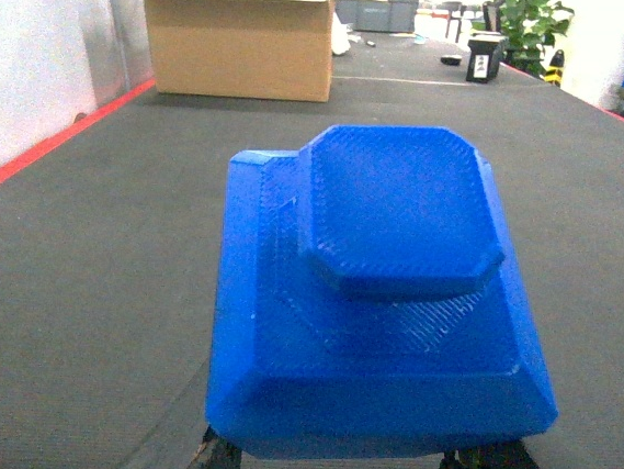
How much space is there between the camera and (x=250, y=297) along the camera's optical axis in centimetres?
6.3

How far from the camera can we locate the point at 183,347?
39.2 cm

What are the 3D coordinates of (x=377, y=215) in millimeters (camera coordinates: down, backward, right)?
(-3, -61, 9)

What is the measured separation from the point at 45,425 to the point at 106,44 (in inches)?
41.25

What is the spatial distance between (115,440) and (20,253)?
1.016 feet

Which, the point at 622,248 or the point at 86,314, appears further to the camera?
the point at 622,248

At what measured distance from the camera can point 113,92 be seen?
3.788 feet

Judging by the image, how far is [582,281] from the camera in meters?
0.50

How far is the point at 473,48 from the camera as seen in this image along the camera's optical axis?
1.47 meters

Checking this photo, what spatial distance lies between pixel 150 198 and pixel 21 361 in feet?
1.07

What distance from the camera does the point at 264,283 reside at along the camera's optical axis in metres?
0.06

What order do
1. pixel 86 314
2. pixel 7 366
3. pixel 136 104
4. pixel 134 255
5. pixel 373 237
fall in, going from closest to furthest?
pixel 373 237, pixel 7 366, pixel 86 314, pixel 134 255, pixel 136 104

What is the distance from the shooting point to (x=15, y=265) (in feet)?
1.61

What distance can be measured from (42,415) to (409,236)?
370 mm

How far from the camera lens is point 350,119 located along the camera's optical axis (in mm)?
1019

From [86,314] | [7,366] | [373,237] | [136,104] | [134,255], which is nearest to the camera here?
[373,237]

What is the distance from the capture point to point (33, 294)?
0.45 m

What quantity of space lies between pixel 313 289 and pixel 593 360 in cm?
42.9

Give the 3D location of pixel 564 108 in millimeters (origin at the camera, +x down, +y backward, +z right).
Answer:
(-353, -1245, 705)

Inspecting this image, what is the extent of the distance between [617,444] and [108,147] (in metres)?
0.85

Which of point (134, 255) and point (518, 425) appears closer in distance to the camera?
point (518, 425)

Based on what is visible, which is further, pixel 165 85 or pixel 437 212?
pixel 165 85

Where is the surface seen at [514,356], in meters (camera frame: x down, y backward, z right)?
(0.018, -0.064, 0.030)
